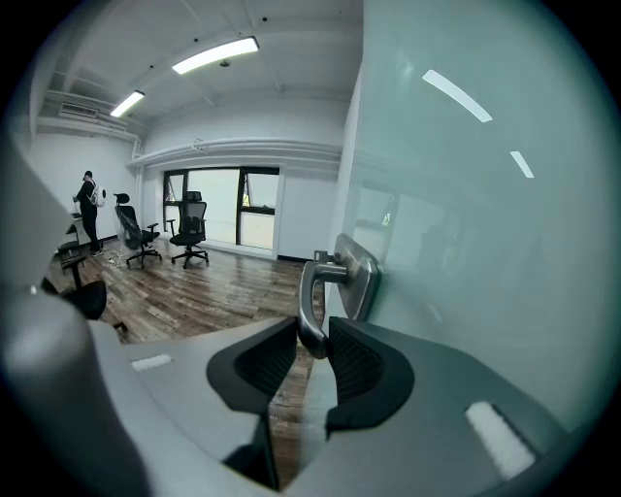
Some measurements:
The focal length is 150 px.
<question>What depth does the camera see the surface at (x=195, y=242) at?</question>
<answer>1.90 m</answer>
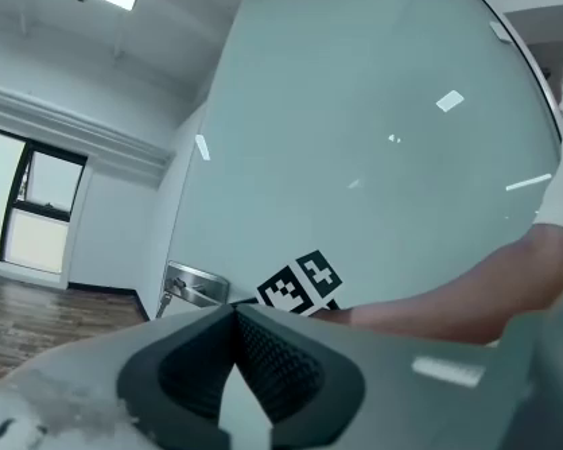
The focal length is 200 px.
<question>What depth does the camera see the surface at (x=74, y=283) at?</question>
<answer>1.64 m</answer>
